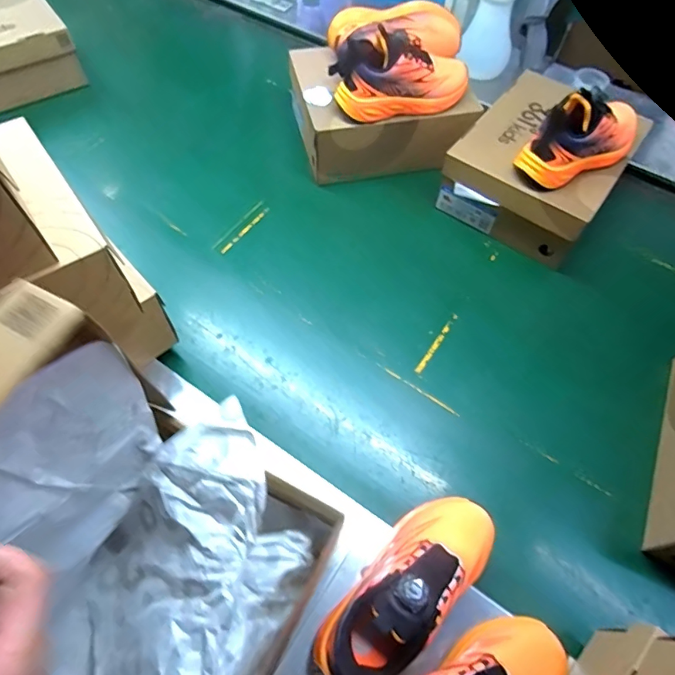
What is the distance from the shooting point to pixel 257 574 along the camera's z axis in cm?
43.7

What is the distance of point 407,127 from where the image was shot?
2.588 ft

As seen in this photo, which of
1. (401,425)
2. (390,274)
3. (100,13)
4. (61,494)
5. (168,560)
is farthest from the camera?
(100,13)

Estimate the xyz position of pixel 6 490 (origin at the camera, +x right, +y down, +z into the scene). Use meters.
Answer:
(-0.225, 0.104, 0.320)

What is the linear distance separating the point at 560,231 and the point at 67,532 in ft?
2.334

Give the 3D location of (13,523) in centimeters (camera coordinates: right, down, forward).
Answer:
(-23.0, 13.2, 33.4)

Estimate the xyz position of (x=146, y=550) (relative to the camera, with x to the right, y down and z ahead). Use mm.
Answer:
(-191, 213, 470)

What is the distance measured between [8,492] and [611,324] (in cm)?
76.6

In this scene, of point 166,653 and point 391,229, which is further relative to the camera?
point 391,229

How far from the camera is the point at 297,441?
0.619 m

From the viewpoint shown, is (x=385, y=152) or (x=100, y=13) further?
(x=100, y=13)

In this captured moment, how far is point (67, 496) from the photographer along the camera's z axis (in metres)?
0.383

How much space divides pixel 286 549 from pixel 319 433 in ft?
0.621

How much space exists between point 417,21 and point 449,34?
5.9cm

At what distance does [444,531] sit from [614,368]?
0.376 metres

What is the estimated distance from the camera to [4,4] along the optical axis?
88.3 cm

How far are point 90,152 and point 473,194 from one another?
0.694 metres

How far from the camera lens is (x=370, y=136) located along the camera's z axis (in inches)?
30.88

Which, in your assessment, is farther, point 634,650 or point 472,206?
point 472,206

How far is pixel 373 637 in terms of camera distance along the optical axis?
45.2cm

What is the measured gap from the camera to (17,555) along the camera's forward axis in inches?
9.23

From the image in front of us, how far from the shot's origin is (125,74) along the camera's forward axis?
1.019 metres

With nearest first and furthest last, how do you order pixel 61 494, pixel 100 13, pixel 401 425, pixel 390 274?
1. pixel 61 494
2. pixel 401 425
3. pixel 390 274
4. pixel 100 13
